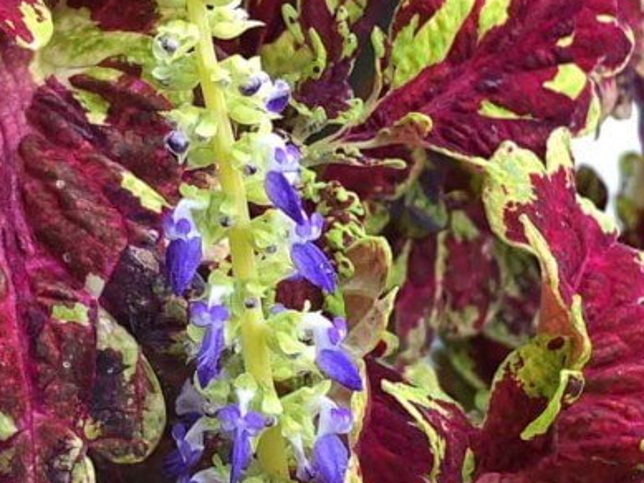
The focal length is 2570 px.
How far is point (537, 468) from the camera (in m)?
0.542
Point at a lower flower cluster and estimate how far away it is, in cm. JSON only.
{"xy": [239, 280], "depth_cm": 46.4}
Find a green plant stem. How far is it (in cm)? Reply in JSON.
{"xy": [254, 343], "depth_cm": 46.7}
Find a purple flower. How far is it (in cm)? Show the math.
Location: (182, 247)
Endpoints: (181, 295), (182, 200)
Size in the image = √((182 - 181)² + (295 - 200)²) = 95 px
True size ≈ 1.7 cm
Distance = focal length × true size / size in the image = 2570 × 1.7 / 95 = 46.0 cm
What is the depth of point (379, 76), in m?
0.581
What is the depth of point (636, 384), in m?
0.550
